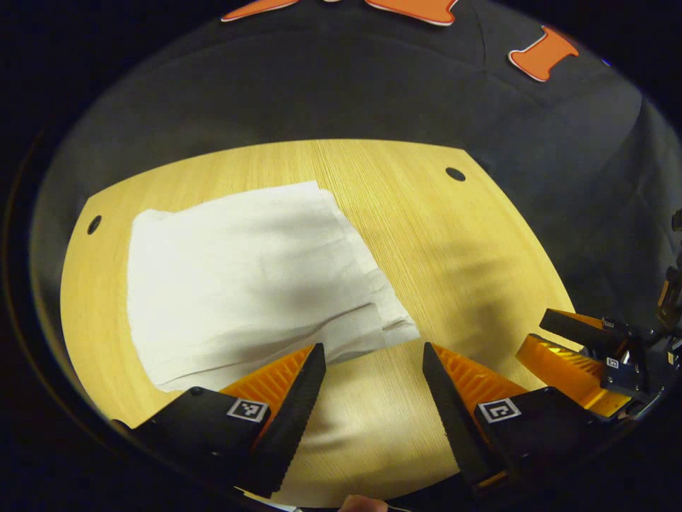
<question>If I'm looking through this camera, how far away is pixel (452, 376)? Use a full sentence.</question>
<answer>Along the camera's viewing axis, pixel (452, 376) is 4 in out.</answer>
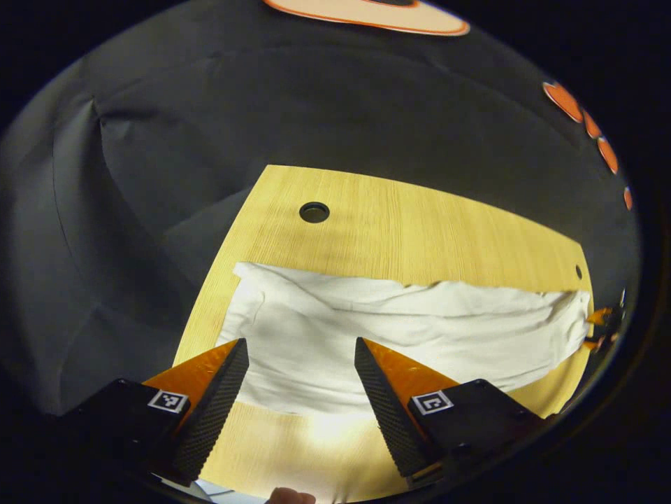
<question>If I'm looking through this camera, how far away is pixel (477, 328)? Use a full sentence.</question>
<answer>Along the camera's viewing axis, pixel (477, 328) is 11 in out.</answer>
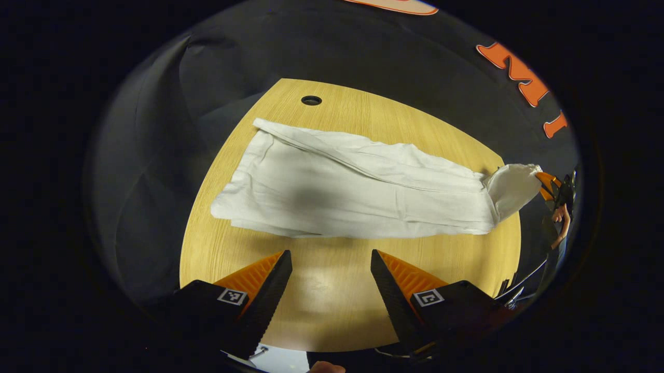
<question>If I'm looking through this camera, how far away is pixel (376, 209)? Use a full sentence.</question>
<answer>Along the camera's viewing axis, pixel (376, 209) is 7 in out.</answer>
